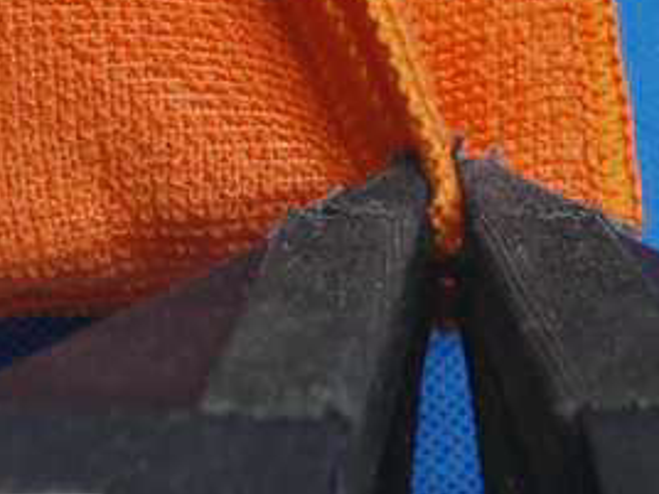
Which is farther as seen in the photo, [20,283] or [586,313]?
[20,283]

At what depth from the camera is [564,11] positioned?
17.8 cm

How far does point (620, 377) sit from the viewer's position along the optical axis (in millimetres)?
87

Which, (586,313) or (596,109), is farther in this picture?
(596,109)

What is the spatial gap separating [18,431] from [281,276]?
0.031 m

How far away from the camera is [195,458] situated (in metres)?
0.078

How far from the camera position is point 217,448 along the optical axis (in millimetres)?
78

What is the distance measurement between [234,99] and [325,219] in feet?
0.169

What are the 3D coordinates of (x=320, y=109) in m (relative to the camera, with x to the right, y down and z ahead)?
(-0.001, -0.015, 0.172)

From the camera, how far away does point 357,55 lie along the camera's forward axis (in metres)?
0.169

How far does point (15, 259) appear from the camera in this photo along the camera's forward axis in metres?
0.171

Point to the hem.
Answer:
(448,188)

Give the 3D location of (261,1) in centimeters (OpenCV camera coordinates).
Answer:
(-0.8, -2.8, 17.5)

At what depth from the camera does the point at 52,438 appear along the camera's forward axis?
80 millimetres

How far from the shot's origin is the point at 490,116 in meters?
0.176

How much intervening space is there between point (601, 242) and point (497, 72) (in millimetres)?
67

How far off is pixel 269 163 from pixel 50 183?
2.4cm
